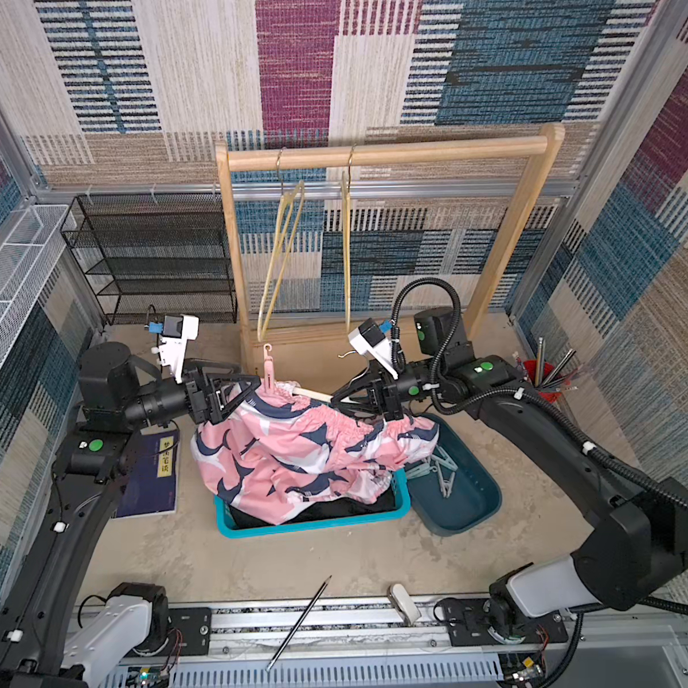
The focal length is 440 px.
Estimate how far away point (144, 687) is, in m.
0.73
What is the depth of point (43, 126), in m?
0.85
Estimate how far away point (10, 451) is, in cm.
86.9
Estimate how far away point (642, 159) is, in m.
0.81
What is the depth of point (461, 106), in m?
0.84
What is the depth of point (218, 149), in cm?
63.7
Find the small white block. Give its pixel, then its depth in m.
(401, 602), 0.753 m
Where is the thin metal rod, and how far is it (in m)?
(320, 593), 0.789 m
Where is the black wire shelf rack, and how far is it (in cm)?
(148, 258), 111.6 cm
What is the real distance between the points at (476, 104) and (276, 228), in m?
0.49
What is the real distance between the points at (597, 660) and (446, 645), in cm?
24.3
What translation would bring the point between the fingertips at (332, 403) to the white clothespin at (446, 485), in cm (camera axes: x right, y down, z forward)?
25.6, 19.2, 20.2
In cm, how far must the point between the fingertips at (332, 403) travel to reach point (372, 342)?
12.3
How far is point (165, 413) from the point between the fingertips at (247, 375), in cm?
13.1
